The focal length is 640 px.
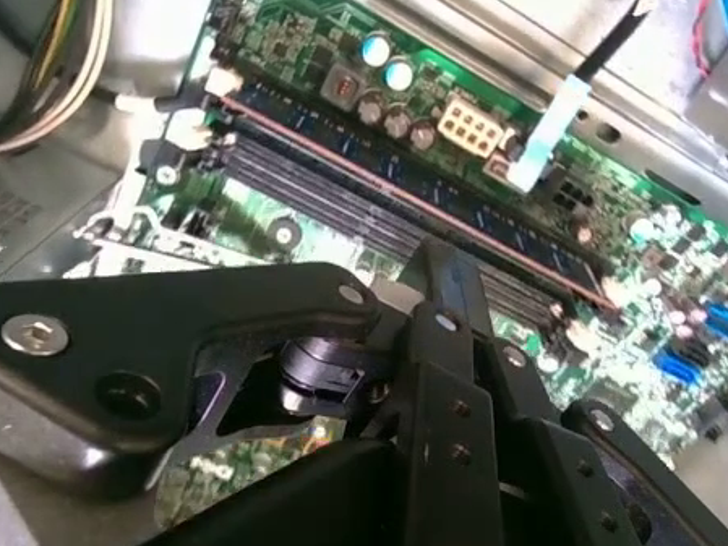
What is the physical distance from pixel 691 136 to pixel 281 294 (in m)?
0.178

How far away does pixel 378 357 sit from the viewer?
0.370ft

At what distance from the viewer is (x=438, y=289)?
0.138 meters

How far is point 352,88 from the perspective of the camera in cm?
19.7

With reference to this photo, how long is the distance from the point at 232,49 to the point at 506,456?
15.3 centimetres

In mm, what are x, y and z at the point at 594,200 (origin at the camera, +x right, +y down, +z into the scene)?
(79, -25, 216)

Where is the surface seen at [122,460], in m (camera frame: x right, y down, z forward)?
(-0.024, 0.019, 0.066)

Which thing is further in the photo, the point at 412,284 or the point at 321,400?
the point at 412,284

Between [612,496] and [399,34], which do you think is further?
[399,34]

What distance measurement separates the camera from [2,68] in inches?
8.70

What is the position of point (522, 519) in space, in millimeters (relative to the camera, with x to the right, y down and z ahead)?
(21, 33, 83)

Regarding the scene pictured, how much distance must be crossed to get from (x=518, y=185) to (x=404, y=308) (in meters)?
0.088

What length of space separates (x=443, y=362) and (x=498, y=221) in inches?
4.32

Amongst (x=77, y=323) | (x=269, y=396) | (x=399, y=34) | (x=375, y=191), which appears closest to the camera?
(x=77, y=323)

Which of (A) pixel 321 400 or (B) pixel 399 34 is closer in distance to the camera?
(A) pixel 321 400

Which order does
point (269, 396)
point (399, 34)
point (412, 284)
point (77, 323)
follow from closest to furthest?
1. point (77, 323)
2. point (269, 396)
3. point (412, 284)
4. point (399, 34)

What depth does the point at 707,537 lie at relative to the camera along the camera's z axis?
0.089m

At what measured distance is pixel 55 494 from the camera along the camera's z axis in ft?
0.219

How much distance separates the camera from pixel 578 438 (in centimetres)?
9.4

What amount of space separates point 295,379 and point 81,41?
0.154 metres

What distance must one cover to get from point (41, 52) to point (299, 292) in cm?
15.0

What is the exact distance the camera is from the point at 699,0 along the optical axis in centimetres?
19.7

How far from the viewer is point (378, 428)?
0.330 feet
